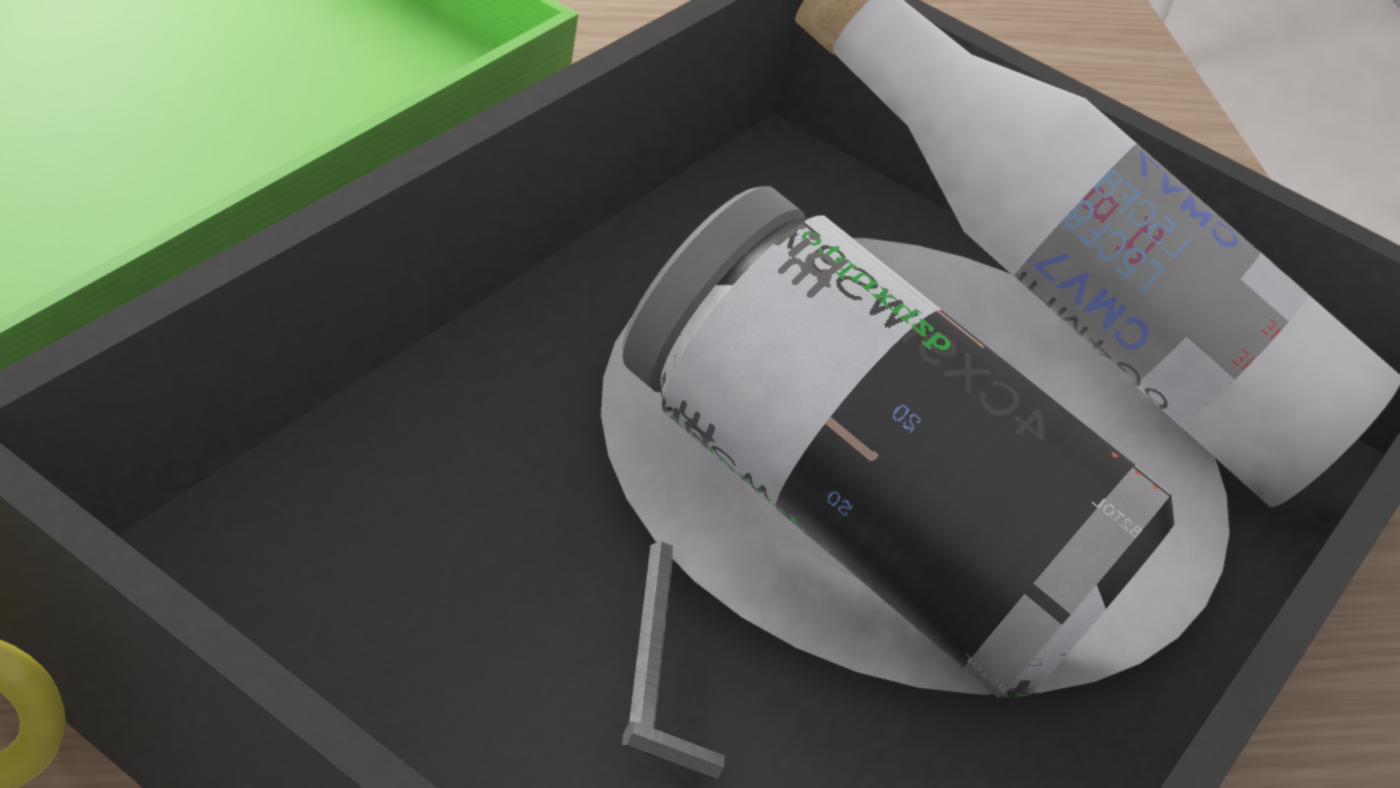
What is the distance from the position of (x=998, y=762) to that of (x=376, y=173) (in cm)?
25.5

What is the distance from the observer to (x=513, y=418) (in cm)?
57.1

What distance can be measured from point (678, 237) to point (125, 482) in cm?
23.8

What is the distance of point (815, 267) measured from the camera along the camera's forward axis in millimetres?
481

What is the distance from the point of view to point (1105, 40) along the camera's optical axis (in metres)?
0.83

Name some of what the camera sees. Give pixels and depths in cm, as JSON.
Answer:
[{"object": "jar", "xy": [894, 438], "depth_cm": 46.4}]

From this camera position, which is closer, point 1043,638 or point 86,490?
point 1043,638

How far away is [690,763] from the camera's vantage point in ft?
1.54

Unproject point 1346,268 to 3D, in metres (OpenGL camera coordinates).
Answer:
(0.225, 0.044, -0.610)

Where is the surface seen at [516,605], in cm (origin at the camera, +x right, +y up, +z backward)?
(-5.4, -6.2, -51.4)

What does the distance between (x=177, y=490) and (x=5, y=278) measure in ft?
0.38

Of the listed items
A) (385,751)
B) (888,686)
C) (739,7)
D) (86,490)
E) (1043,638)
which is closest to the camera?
(385,751)

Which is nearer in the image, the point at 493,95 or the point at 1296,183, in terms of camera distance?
the point at 493,95

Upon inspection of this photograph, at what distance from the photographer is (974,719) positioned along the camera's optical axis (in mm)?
512

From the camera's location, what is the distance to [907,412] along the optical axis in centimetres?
46.5

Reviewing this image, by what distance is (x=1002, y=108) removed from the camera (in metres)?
0.58

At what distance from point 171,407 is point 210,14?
0.894ft

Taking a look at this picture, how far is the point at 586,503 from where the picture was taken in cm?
54.9
